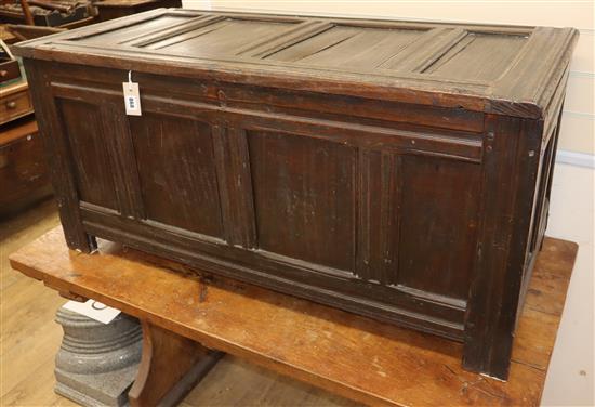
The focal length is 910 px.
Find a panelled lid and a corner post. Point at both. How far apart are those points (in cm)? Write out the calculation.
Panelled lid: at (333, 56), depth ≈ 218.0 cm
Corner post: at (502, 243), depth ≈ 196.0 cm
Offset across the image ≈ 56.5 cm
Depth offset = 218.0 - 196.0 = 22.0 cm
Straight-line distance = √(offset across the image² + depth offset²) = √(56.5² + 22.0²) = 60.6 cm
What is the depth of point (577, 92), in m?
2.494
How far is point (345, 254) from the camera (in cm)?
221.1
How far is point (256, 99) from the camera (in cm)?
211.6
